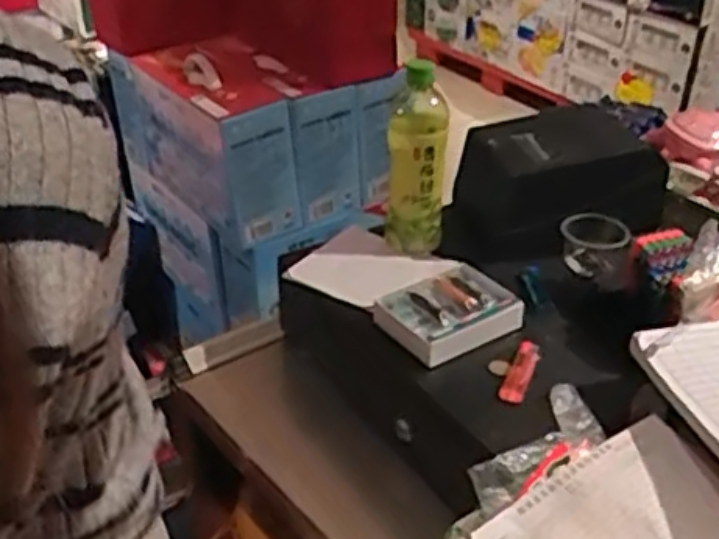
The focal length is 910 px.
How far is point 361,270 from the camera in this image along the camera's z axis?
1021mm

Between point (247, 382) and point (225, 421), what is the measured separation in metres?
0.093

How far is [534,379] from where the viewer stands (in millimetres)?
838

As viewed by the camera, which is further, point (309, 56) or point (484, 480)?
point (309, 56)

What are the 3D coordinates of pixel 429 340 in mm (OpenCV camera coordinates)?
(65, 66, 845)

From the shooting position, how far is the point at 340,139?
1405mm

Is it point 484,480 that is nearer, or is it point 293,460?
point 484,480

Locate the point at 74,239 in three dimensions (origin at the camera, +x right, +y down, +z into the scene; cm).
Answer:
(-8.4, -0.9, 26.9)

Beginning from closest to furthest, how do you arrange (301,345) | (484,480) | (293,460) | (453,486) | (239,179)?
1. (484,480)
2. (453,486)
3. (293,460)
4. (301,345)
5. (239,179)

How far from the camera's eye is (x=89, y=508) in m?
0.394

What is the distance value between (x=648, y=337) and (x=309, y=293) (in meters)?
0.379

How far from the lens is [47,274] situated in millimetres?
258

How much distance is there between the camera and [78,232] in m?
0.271

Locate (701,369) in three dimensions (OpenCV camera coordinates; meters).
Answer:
(0.295, 0.087, 0.780)

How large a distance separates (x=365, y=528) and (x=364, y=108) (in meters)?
0.712

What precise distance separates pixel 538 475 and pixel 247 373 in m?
0.412

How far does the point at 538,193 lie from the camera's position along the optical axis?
39.25 inches

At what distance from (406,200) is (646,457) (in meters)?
0.390

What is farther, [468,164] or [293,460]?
[468,164]

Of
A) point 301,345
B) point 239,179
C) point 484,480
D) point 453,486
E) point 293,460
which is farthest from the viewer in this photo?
point 239,179

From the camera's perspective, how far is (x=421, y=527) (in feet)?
2.862

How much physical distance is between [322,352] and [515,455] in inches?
12.50

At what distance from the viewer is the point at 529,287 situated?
3.216 ft
